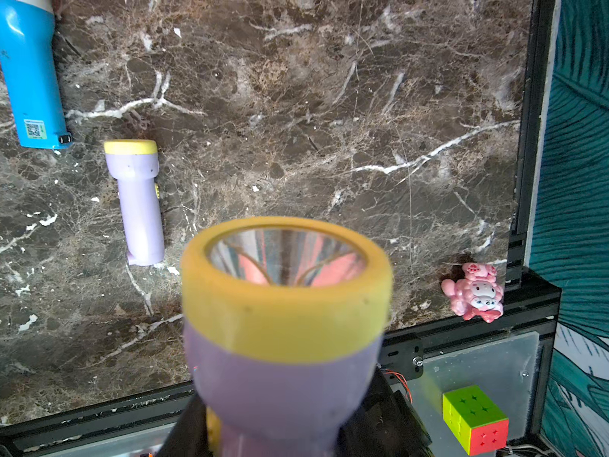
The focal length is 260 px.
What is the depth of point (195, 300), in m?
0.051
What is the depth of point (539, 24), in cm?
28.2
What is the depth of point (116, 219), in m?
0.292
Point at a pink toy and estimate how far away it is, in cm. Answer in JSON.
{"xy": [475, 294], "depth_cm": 31.9}
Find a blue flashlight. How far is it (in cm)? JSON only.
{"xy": [20, 21], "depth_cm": 20.3}
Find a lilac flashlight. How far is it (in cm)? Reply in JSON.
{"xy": [132, 159], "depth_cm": 23.5}
